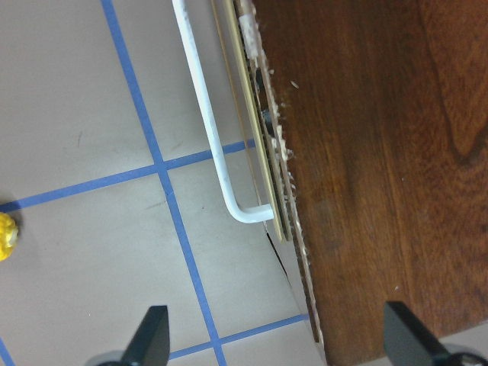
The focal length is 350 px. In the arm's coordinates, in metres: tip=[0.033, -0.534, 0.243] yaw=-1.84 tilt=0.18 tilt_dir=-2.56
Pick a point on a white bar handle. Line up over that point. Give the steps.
White bar handle: at (258, 213)
Where the gripper would land: (228, 185)
Offset right in the picture ≈ 0.008 m
Offset up in the picture ≈ 0.016 m (measured in the arm's xy plane; from this camera angle, the point appears below the landing spot)
Picture right, in the arm's axes = (cos(yaw), sin(yaw)) = (cos(-1.84), sin(-1.84)) = (-0.266, -0.964)
Picture up, in the arm's axes = (-sin(yaw), cos(yaw)) = (0.964, -0.266)
Move = offset right · picture right + offset up · picture up = 0.008 · (-0.266, -0.964) + 0.016 · (0.964, -0.266) = (0.013, -0.012) m
Goal = tip + move = (0.033, -0.534) + (0.013, -0.012) = (0.046, -0.546) m
Length of the move = √(0.013² + (-0.012)²) = 0.018 m
Lined up before the move (within 0.02 m)? 0.018 < 0.02, so yes
